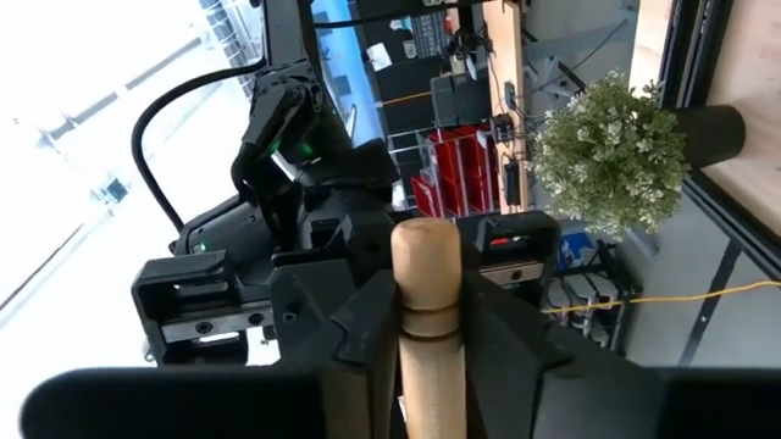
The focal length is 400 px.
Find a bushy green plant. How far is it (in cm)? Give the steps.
Location: (608, 166)
Edge pixels: (576, 97), (651, 231)
Size in the image = √((651 - 576)² + (231 - 97)²) = 154 px
Actual size ≈ 17.2 cm
Depth = focal length · actual size / size in the image = 400 · 17.2 / 154 = 44.7 cm
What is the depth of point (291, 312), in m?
0.149
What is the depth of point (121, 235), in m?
2.601
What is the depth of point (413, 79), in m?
4.798
